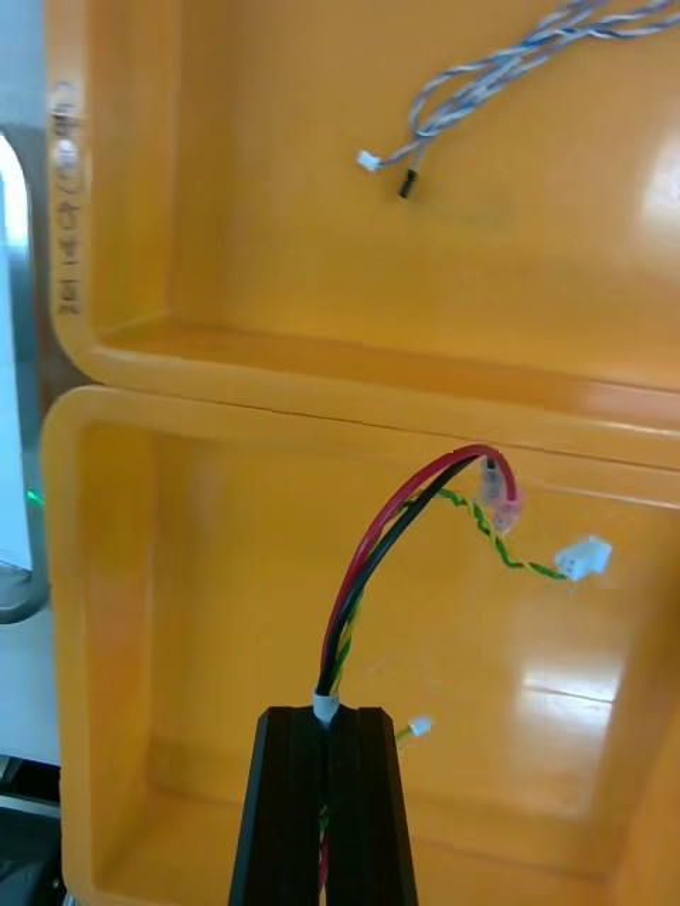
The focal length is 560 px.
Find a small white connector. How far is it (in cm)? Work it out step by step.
Pixel: (580, 561)
Edge pixels: (562, 571), (611, 546)
Size in the image = sqrt((611 - 562)^2 + (571 - 546)^2) = 55 px
Actual size ≈ 2.7 cm
Depth = focal length * actual size / size in the image = 560 * 2.7 / 55 = 27.5 cm
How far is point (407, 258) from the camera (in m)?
0.251
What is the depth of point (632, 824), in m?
0.335
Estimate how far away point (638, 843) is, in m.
0.332
